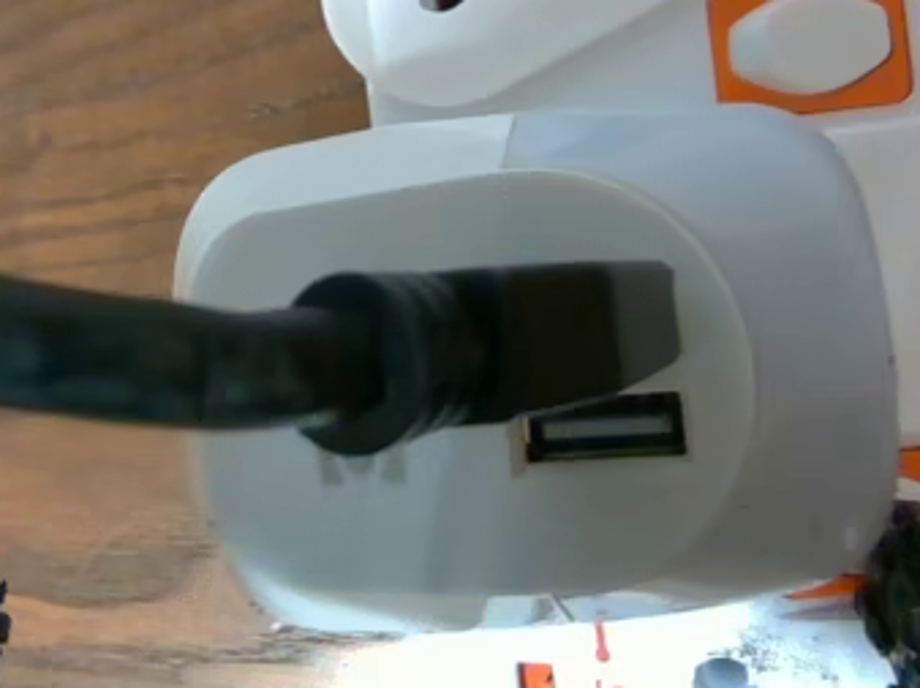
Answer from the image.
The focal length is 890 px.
(1) Fingertips: closer than 3 centimeters to the white adapter at 390,542? (yes/no)
Solution: yes
